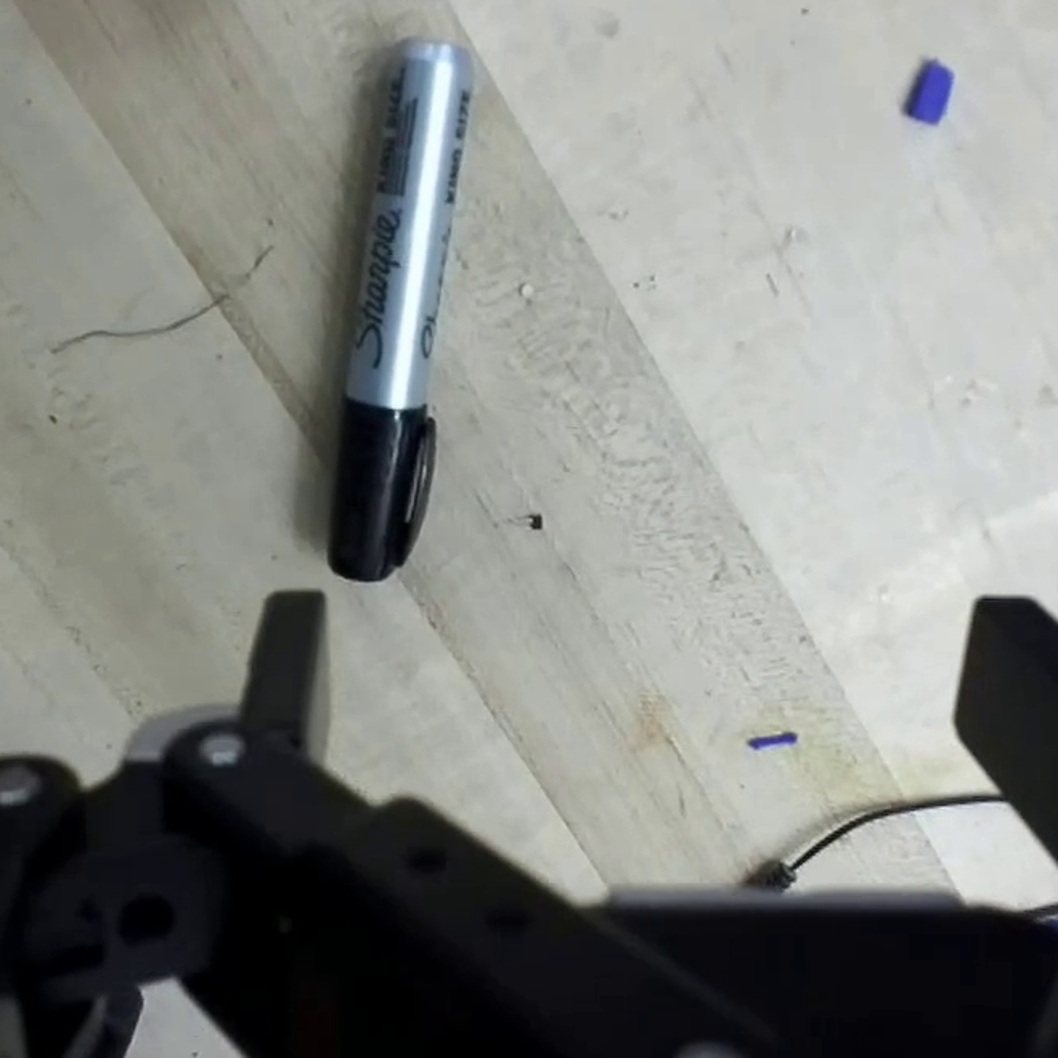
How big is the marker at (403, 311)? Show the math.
True size ≈ 13.7 cm
Edge pixels: (370, 580), (438, 41)
Size in the image = √((438 - 370)² + (580 - 41)²) = 543 px
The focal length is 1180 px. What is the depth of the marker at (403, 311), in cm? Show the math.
Depth = focal length × true size / size in the image = 1180 × 13.7 / 543 = 29.8 cm
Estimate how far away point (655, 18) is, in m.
0.297
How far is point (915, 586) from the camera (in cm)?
34.0
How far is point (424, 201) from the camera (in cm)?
29.0
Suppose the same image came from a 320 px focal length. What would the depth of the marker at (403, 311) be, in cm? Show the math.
Depth = focal length × true size / size in the image = 320 × 13.7 / 543 = 8.1 cm
